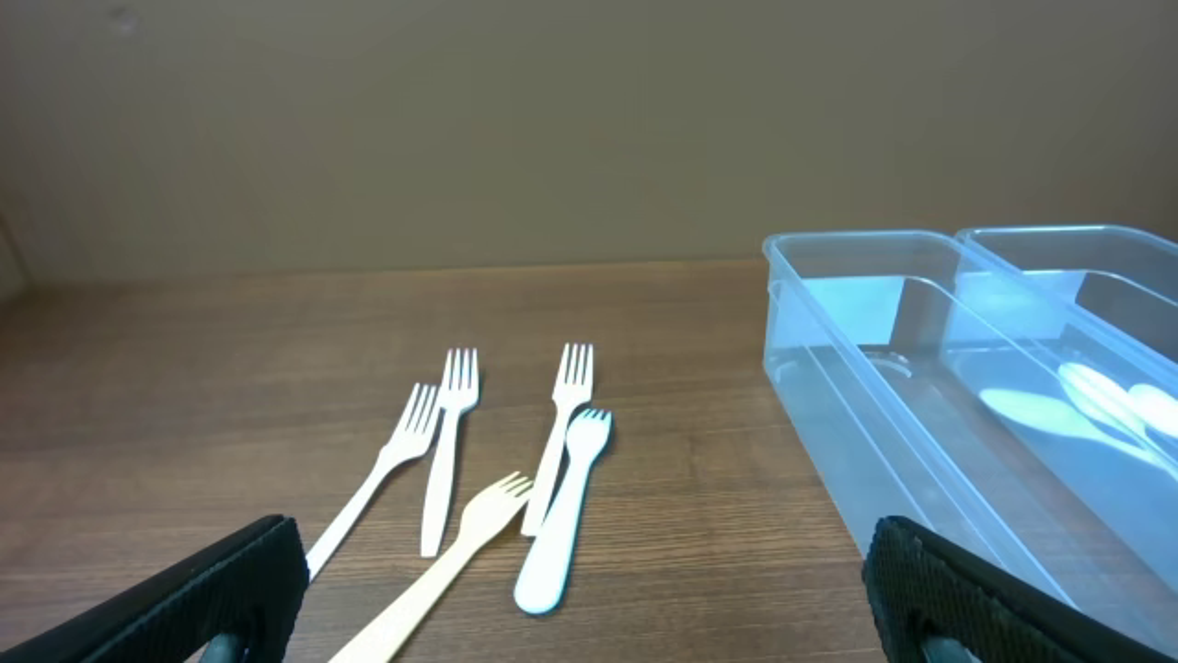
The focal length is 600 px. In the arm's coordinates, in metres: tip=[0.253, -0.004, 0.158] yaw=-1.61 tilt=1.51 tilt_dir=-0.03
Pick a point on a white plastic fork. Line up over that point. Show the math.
White plastic fork: pixel (407, 448)
Where the gripper would land: below the picture
Offset right in the picture ≈ -0.118 m
Offset up in the picture ≈ 0.225 m
Picture right, in the arm's axes = (cos(yaw), sin(yaw)) = (cos(-1.61), sin(-1.61)) = (-0.039, -0.999)
Picture up, in the arm's axes = (-sin(yaw), cos(yaw)) = (0.999, -0.039)
Move = offset right × picture right + offset up × picture up = -0.118 × (-0.039, -0.999) + 0.225 × (0.999, -0.039) = (0.229, 0.109) m
Goal = tip + move = (0.253, -0.004) + (0.229, 0.109) = (0.482, 0.105) m
Distance to move = √(0.229² + 0.109²) = 0.254 m
Lined up to begin with (within 0.02 m)? 0.254 ≥ 0.02, so no
